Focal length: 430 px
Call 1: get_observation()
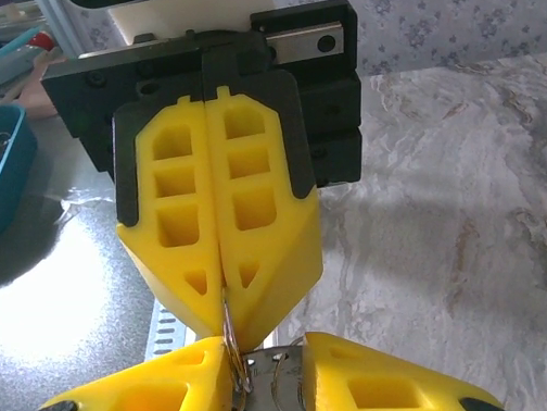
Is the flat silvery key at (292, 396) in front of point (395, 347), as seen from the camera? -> Yes.
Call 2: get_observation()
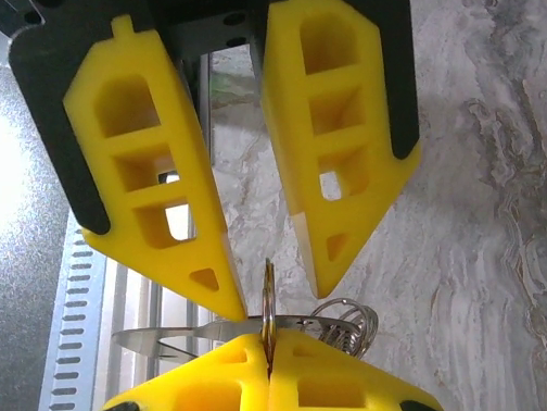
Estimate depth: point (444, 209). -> 38.6 cm.
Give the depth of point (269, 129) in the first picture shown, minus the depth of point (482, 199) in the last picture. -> -28.0 cm.
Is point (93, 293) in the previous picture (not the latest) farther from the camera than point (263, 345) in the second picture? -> Yes.
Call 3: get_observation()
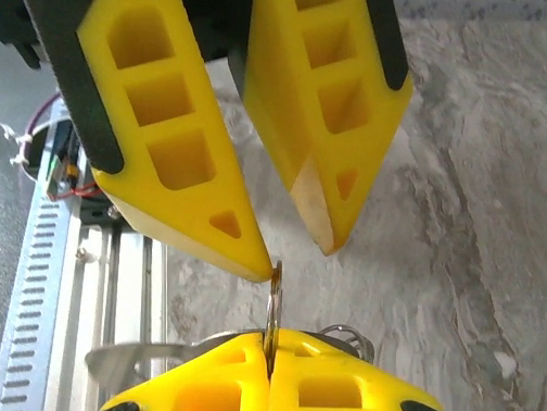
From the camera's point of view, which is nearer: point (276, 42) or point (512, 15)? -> Point (276, 42).
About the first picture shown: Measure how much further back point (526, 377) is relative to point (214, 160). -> 25.0 cm.
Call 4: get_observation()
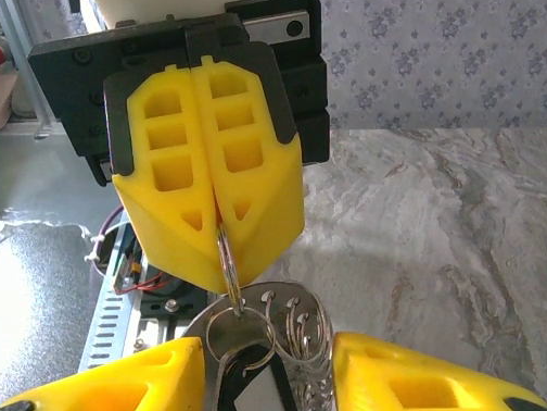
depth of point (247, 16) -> 15.1 cm.
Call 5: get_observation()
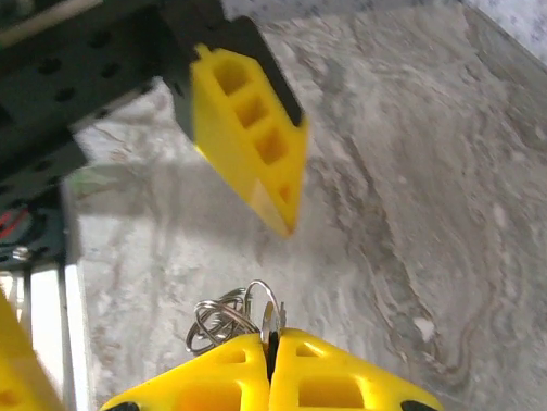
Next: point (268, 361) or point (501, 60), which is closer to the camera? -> Point (268, 361).
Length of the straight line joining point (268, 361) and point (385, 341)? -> 33.4 cm.
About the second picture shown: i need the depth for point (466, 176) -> 40.1 cm.
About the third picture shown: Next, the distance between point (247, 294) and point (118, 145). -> 32.1 cm.
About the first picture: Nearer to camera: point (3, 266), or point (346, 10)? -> Point (346, 10).
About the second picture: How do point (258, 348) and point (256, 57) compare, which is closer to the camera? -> Point (258, 348).
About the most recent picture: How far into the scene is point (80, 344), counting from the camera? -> 35.4 cm.
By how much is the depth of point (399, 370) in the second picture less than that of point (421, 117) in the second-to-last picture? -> 46.1 cm.
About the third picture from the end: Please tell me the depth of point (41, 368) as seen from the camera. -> 33.0 cm.
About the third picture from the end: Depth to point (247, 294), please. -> 38.4 cm.
